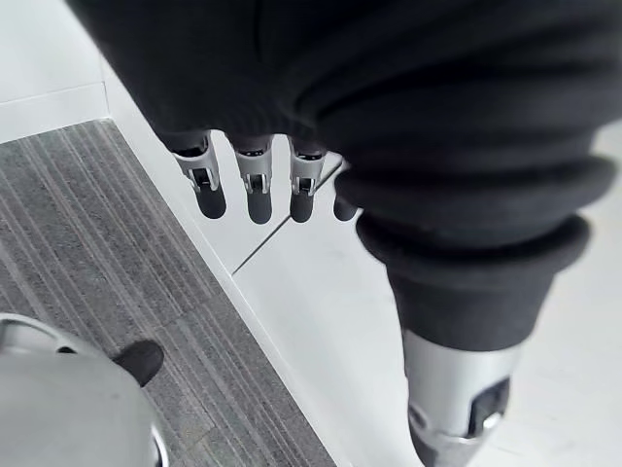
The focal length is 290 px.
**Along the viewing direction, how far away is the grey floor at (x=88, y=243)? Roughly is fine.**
504 mm

